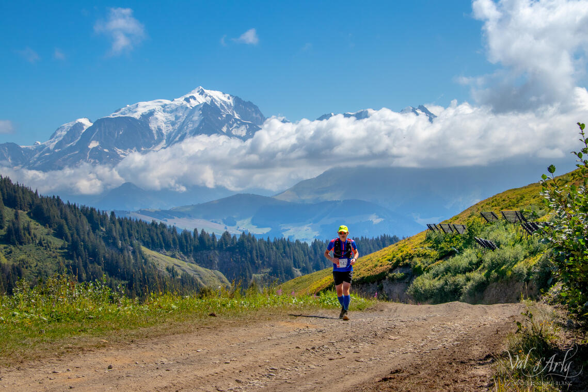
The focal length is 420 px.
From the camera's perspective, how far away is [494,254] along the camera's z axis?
911 inches

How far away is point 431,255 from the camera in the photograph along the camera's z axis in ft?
116

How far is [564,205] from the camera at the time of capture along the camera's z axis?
23.8 feet

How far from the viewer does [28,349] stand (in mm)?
8492

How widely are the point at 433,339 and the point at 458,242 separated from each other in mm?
25448

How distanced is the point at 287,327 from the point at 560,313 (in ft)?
22.2

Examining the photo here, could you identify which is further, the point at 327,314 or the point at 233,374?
the point at 327,314

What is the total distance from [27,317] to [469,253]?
83.2 feet

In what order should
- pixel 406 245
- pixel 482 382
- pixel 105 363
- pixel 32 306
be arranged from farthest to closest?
pixel 406 245
pixel 32 306
pixel 105 363
pixel 482 382

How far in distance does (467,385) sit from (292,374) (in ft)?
9.56

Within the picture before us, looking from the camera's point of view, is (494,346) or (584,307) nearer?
(584,307)

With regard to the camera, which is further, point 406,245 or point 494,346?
point 406,245

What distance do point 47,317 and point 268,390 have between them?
7272 millimetres

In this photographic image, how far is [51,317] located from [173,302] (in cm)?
360

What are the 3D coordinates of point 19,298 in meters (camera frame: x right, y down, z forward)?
(-8.08, 3.03, 12.41)

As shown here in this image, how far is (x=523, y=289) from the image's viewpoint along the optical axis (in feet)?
60.9

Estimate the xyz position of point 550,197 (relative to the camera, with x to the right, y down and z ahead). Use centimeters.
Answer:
(450, 3, 740)

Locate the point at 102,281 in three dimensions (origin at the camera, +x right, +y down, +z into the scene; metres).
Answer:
(-7.08, 3.18, 15.62)

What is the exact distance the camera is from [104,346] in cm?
914

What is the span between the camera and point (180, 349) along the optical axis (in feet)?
29.8

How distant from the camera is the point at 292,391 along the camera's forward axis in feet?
21.9

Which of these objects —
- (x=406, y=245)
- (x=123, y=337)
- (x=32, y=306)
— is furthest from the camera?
(x=406, y=245)

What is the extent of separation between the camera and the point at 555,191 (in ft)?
24.1
